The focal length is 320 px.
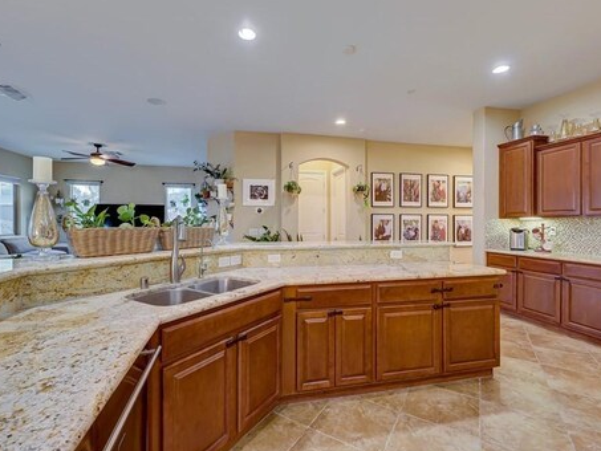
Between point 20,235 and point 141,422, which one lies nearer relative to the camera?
point 141,422

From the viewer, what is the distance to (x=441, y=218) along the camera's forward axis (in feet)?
21.6

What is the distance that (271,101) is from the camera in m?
4.28

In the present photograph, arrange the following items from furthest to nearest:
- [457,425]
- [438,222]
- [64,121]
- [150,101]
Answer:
1. [438,222]
2. [64,121]
3. [150,101]
4. [457,425]

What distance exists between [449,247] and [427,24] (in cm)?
198

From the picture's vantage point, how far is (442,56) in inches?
123

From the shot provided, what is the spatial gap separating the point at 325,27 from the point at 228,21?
2.57 feet

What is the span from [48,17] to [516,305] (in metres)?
5.61

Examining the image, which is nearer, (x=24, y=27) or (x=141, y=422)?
(x=141, y=422)

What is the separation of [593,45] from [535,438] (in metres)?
3.35

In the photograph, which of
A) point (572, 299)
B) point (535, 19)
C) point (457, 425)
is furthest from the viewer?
point (572, 299)

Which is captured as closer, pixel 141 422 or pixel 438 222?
pixel 141 422

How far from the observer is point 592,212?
351 centimetres

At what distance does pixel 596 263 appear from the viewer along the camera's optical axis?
3.21 m

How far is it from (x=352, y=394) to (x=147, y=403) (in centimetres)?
152

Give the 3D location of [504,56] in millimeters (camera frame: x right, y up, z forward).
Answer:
(1970, 1626, 3119)

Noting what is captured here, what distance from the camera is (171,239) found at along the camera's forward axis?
228cm

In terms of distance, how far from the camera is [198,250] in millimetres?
2398

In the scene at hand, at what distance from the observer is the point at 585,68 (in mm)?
3381

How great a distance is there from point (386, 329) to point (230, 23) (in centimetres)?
269

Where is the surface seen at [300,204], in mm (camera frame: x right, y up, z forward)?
(1, 402, 6388)

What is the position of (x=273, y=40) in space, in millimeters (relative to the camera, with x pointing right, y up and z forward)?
(-233, 1624, 2845)

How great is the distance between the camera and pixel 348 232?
20.0 feet
